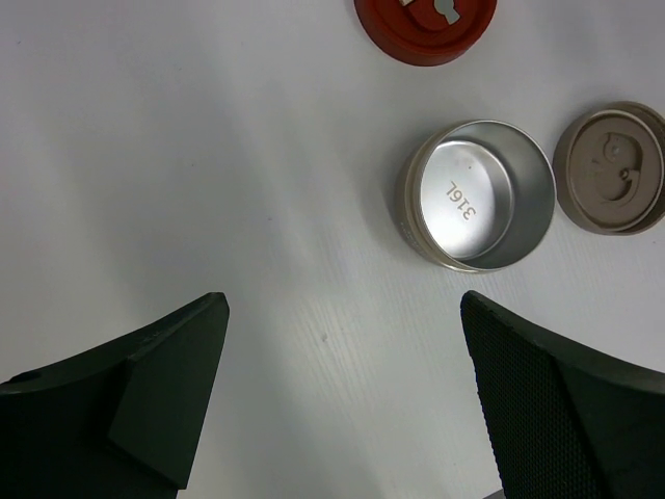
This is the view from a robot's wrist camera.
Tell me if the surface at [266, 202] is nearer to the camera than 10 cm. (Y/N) N.
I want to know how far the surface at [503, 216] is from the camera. 34.2 cm.
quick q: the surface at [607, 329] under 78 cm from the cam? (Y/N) Y.
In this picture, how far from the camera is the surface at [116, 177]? 29.7 cm.
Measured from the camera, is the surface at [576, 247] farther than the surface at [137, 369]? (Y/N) Y.
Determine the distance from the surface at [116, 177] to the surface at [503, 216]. 30.7 cm.
